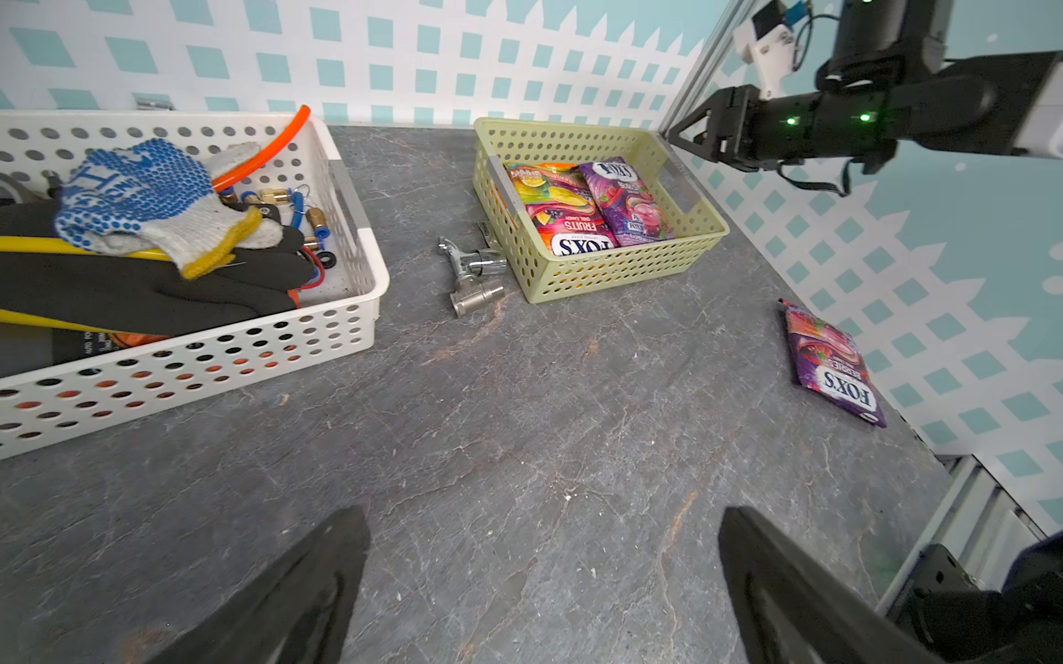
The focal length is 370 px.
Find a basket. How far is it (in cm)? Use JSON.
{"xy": [551, 278], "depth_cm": 38.5}
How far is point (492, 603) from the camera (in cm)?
26.3
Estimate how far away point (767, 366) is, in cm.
49.6
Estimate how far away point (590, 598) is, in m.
0.284
